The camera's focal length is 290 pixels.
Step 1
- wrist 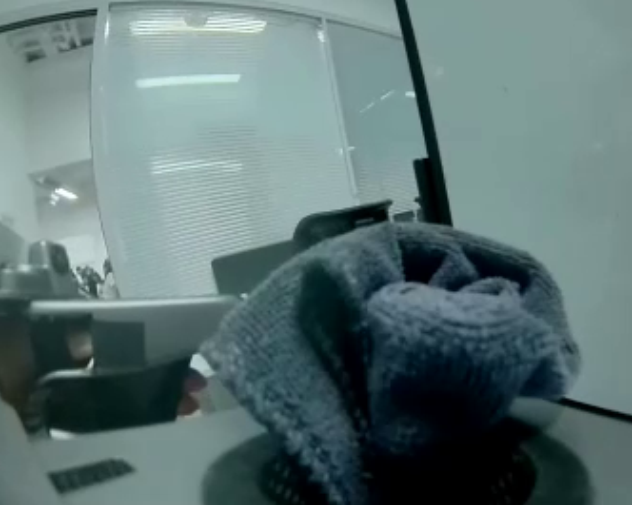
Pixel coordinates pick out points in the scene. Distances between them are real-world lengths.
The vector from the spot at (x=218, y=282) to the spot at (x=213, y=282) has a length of 0.05 m.
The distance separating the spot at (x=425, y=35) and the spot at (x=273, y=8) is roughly 1.72 m.
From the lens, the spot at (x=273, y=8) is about 1.47 m away.
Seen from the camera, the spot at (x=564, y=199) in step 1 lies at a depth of 0.19 m.
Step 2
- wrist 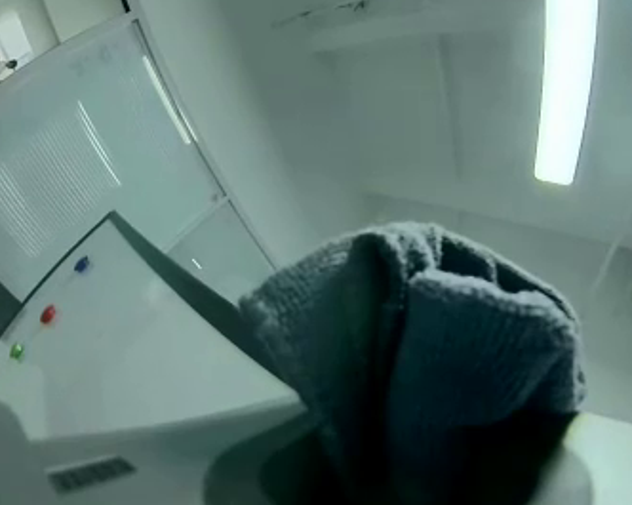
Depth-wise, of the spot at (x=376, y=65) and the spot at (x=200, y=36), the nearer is the spot at (x=200, y=36).
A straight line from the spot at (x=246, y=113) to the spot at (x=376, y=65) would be 1.05 m long.
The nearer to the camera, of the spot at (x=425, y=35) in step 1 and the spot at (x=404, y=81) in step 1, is the spot at (x=425, y=35) in step 1.
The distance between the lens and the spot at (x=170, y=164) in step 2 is 1.79 m.
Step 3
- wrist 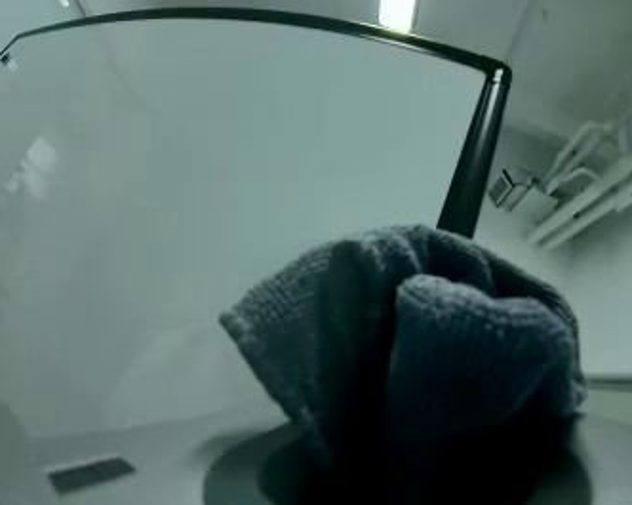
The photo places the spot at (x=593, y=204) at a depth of 1.32 m.
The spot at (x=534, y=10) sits 1.17 m from the camera.
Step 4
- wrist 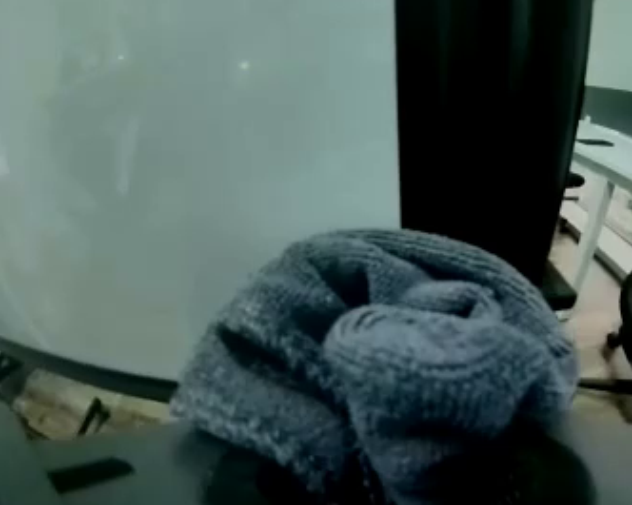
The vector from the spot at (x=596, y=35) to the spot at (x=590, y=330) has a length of 1.99 m.
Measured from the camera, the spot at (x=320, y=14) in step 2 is 1.94 m away.
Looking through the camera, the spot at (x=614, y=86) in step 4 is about 1.01 m away.
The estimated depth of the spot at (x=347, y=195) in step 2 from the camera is 2.92 m.
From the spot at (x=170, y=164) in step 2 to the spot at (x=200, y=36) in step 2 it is 0.82 m.
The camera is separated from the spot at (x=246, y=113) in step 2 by 1.99 m.
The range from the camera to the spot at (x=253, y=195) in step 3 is 0.17 m.
